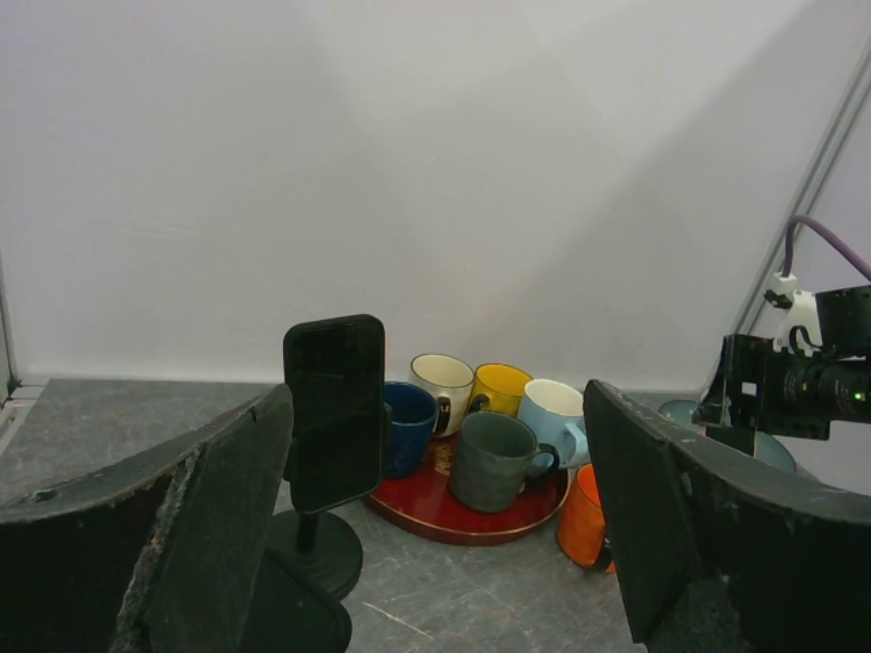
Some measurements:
Q: Seen from the camera, would moving rightward make the gripper's sideways miss of the phone worse?
A: yes
Q: Would a sideways shift to the camera's left take the gripper away from or toward the phone?
A: toward
